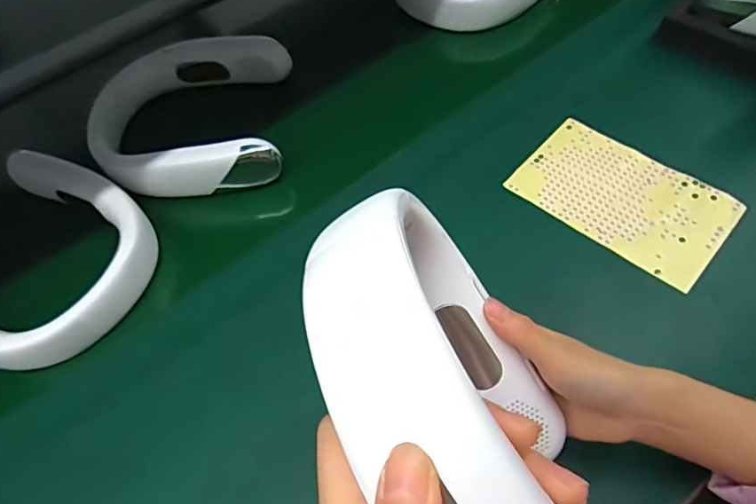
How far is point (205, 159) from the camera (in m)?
0.521
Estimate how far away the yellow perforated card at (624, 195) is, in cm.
47.5
